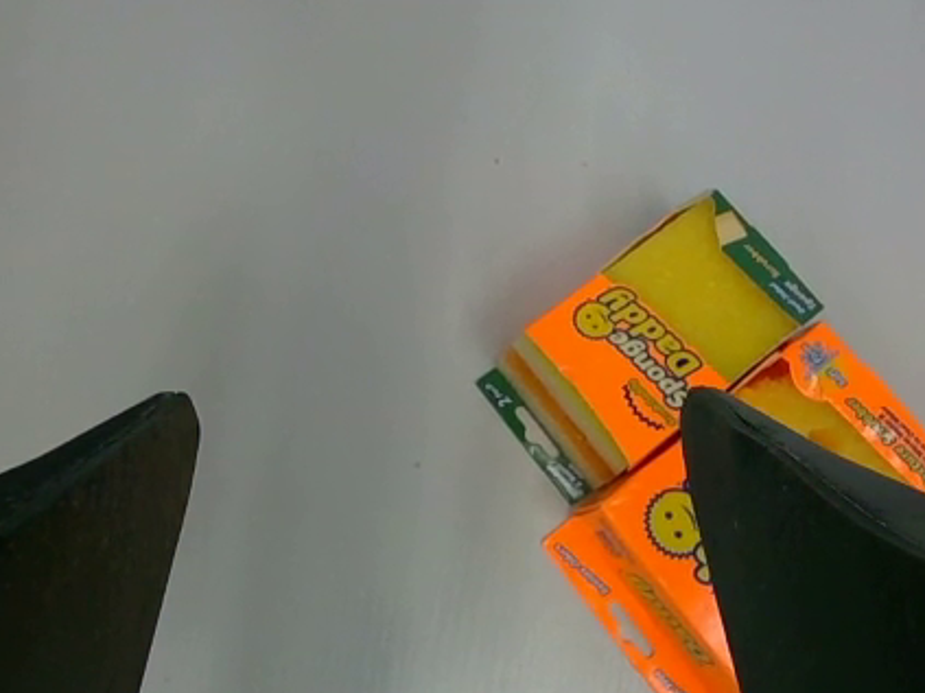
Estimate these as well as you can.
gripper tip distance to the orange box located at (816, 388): 26cm
